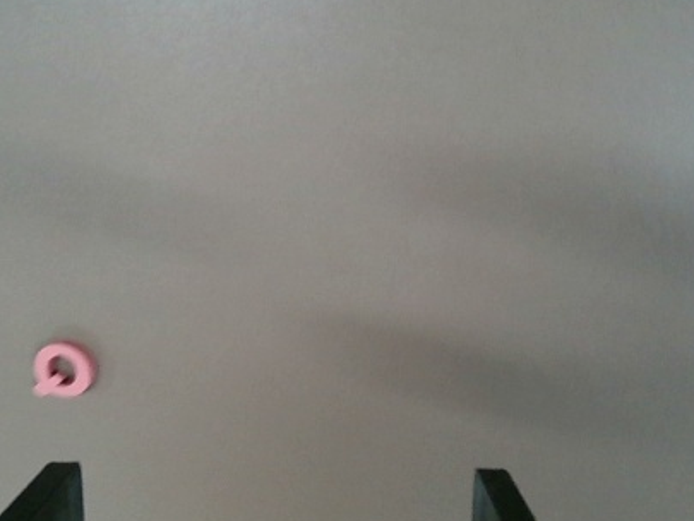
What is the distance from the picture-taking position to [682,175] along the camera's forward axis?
0.31 m

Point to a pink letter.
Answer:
[64,371]

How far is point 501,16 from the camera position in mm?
294

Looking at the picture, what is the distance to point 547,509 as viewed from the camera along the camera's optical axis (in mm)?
361

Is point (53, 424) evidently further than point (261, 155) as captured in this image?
Yes

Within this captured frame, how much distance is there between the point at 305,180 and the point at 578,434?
7.51 inches

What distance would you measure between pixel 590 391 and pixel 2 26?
1.128 feet

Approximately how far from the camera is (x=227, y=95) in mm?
315

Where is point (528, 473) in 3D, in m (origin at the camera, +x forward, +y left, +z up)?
(0.356, -0.096, -0.113)

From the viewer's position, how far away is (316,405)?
357mm

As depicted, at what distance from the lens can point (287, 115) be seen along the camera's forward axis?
12.41 inches

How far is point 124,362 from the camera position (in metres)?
0.36

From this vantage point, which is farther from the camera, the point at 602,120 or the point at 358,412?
the point at 358,412

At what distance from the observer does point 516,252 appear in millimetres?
324

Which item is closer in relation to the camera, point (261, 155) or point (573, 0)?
point (573, 0)

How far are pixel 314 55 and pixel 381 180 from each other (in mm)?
66

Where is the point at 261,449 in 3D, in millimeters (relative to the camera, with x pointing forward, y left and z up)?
(367, 48, -105)

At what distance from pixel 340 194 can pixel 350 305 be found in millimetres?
58
